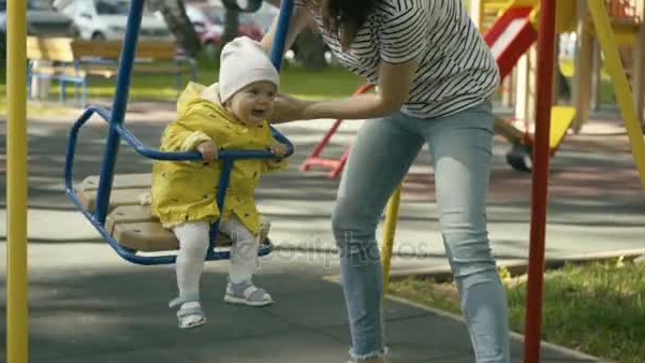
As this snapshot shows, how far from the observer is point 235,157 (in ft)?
12.7

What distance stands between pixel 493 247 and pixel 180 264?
3.58m

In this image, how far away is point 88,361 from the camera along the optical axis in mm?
4765

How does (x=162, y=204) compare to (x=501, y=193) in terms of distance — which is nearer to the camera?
(x=162, y=204)

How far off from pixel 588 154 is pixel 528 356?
8.74 metres

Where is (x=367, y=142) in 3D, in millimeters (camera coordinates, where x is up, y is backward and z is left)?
(127, -4180, -147)

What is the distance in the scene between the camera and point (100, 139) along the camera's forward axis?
42.6ft

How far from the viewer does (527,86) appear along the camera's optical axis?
1416 cm

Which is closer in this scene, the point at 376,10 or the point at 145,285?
the point at 376,10

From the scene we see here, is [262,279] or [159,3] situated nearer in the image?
[262,279]

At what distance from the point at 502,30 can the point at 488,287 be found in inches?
260

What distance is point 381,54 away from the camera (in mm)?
3717

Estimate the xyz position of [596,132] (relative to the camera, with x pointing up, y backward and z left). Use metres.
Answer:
(0.57, -15.02, -3.20)

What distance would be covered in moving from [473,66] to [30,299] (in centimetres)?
276

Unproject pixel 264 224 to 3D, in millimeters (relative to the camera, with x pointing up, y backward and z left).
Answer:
(-147, -4344, 196)

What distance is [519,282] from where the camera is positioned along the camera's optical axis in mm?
6402

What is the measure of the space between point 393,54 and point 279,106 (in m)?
0.47

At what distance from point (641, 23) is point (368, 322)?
10767 millimetres

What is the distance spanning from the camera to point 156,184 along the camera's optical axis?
14.0 feet

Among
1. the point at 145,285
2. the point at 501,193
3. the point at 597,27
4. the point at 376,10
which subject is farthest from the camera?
the point at 501,193

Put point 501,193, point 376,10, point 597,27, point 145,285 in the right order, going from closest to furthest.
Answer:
point 376,10 → point 597,27 → point 145,285 → point 501,193

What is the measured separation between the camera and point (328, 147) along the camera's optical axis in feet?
41.5

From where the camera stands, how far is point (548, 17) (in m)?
4.20
